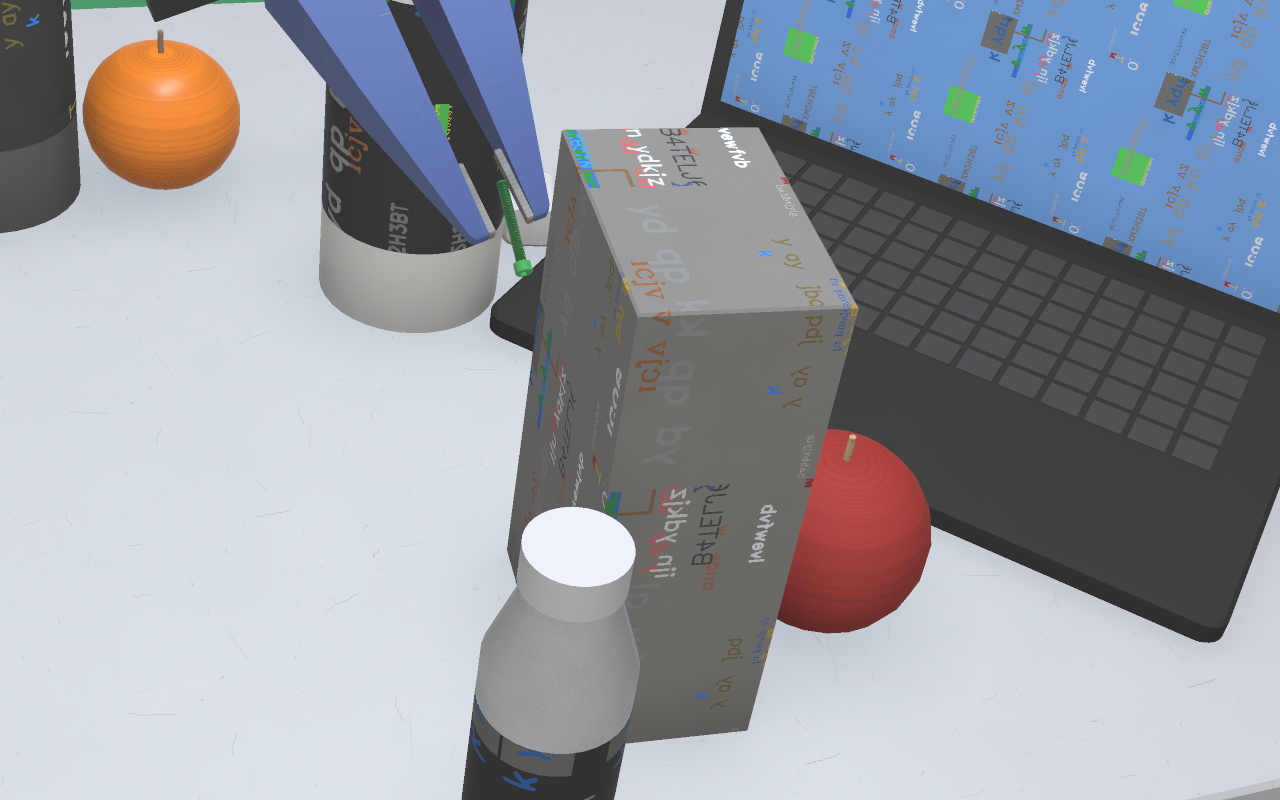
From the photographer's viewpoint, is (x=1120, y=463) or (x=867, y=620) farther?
(x=1120, y=463)

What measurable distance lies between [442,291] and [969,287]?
24.0cm

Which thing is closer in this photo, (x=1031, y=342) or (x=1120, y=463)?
(x=1120, y=463)

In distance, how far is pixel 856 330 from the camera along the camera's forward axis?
0.802 metres

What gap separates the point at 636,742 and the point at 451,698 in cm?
6.4

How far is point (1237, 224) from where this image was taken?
0.835 meters

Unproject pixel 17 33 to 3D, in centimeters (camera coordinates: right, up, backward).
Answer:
(-24.6, 14.5, -74.0)

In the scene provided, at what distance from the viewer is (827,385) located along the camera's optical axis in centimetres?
53.7

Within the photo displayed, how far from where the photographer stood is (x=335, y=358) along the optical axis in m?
0.757

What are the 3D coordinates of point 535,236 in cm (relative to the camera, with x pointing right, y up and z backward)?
(-4.7, 7.3, -83.2)

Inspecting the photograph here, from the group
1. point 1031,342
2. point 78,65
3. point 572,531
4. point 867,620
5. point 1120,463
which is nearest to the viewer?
point 572,531

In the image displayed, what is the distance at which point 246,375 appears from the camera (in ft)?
2.431

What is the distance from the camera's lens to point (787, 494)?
1.845ft

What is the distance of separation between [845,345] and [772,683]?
0.168m

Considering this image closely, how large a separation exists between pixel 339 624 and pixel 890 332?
284 millimetres

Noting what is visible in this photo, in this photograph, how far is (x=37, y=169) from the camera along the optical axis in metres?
0.783

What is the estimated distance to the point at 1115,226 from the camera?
2.823 feet
